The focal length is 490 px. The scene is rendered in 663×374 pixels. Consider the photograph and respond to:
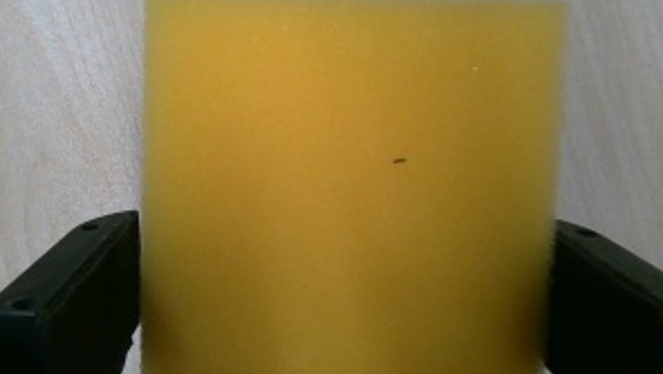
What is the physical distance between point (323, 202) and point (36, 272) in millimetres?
43

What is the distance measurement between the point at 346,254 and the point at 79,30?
0.278 feet

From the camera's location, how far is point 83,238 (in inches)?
3.08

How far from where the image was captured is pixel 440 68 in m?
0.071

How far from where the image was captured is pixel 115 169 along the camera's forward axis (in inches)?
4.34

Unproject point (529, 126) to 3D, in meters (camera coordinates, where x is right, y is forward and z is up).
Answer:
(0.028, 0.074, 0.009)

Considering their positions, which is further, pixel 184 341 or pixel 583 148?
pixel 583 148

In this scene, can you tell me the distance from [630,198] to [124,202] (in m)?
0.120

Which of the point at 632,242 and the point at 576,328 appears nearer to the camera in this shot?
the point at 576,328

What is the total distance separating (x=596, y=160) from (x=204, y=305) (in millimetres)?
98

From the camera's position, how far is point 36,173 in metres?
0.108

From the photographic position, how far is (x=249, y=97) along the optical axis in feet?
0.223

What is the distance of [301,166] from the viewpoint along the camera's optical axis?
0.069 meters

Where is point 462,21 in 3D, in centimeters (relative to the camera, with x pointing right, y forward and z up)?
(1.8, 7.1, 2.3)

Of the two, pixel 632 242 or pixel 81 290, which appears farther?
pixel 632 242

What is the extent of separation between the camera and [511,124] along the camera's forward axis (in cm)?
7.3

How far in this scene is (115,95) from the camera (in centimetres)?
11.0

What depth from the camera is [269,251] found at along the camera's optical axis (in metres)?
0.070

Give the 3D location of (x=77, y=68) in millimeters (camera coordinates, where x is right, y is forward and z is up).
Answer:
(-59, 109, 28)

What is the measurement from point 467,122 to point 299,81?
0.080ft
